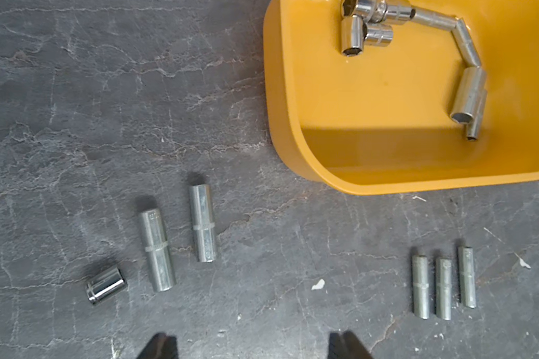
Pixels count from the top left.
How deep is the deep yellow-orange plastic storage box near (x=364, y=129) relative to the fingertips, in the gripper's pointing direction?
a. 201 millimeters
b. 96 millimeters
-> a. 201 millimeters
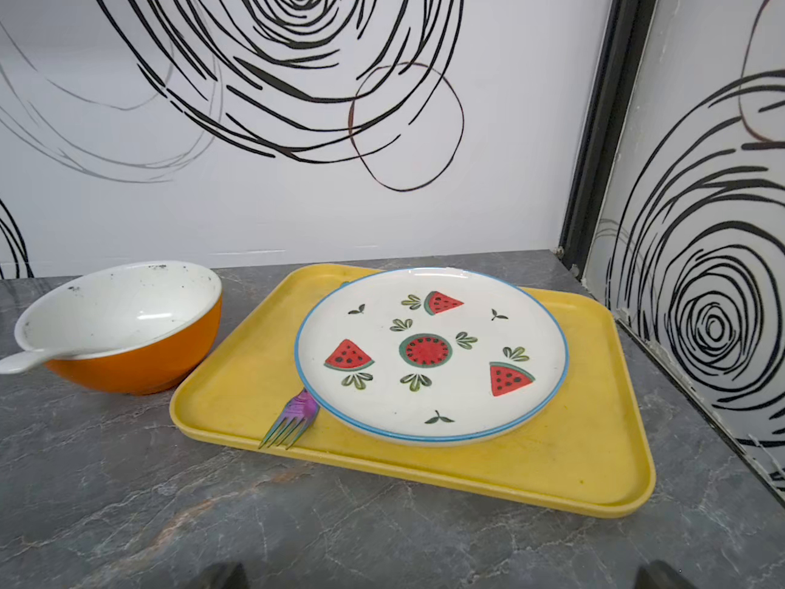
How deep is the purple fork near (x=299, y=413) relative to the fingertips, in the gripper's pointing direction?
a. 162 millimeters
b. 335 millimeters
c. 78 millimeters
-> a. 162 millimeters
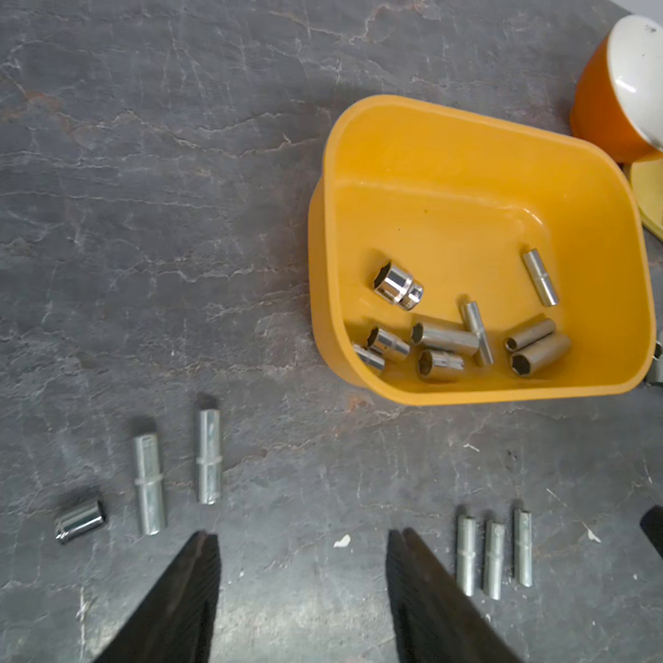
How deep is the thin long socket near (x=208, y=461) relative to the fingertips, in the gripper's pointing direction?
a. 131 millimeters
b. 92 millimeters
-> b. 92 millimeters
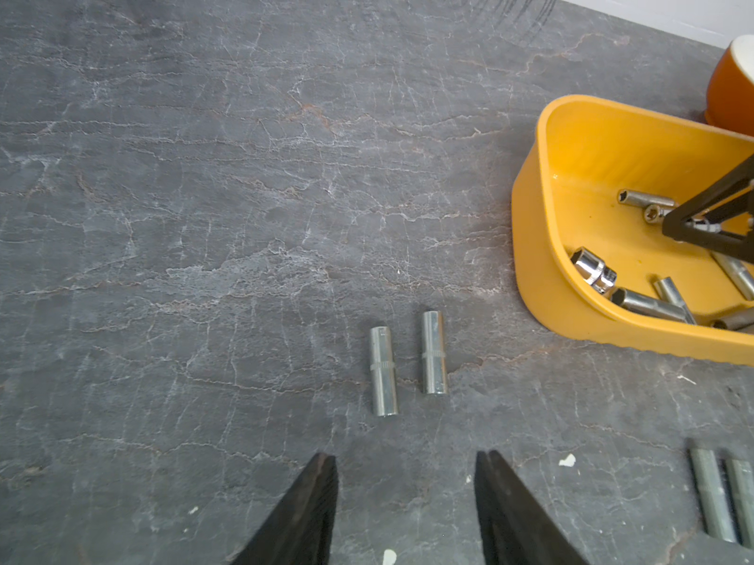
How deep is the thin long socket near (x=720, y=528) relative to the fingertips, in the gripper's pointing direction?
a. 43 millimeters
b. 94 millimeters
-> a. 43 millimeters
